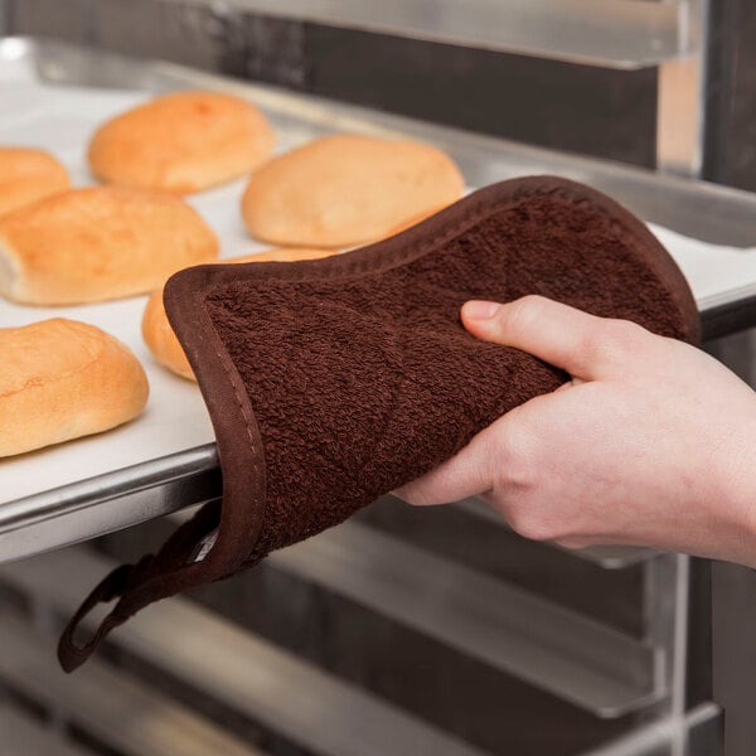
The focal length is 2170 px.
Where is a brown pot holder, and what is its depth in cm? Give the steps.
Pixel: (377, 368)
Edges: (59, 645), (619, 207)
Size in pixels = sqrt((619 - 59)^2 + (645 - 207)^2) = 711 px
Physical size ≈ 24.8 cm
Depth = focal length * physical size / size in pixels = 2170 * 24.8 / 711 = 75.7 cm
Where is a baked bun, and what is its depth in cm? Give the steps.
Pixel: (348, 190)
Edges: (242, 208), (459, 170)
Size in pixels = sqrt((459 - 242)^2 + (208 - 170)^2) = 220 px
Physical size ≈ 9.7 cm
Depth = focal length * physical size / size in pixels = 2170 * 9.7 / 220 = 95.7 cm
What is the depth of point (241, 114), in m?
1.079
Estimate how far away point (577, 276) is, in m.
0.833
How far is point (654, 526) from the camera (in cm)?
78.5
